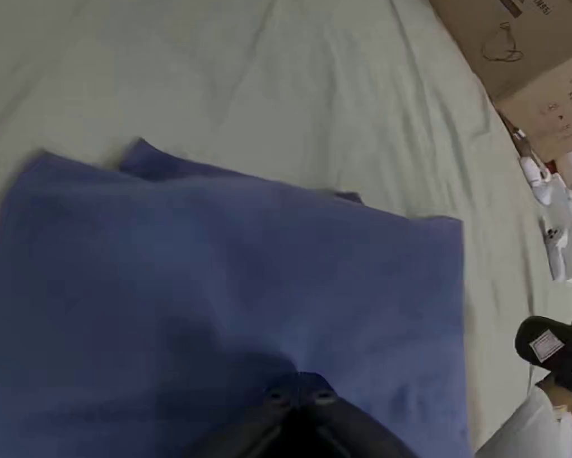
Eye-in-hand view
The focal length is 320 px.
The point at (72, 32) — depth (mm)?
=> 138
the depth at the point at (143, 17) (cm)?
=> 16.9
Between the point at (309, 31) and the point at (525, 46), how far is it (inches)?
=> 27.7
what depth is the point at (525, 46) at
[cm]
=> 56.4
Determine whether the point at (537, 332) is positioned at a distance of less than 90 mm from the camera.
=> no
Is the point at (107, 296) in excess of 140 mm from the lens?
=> no
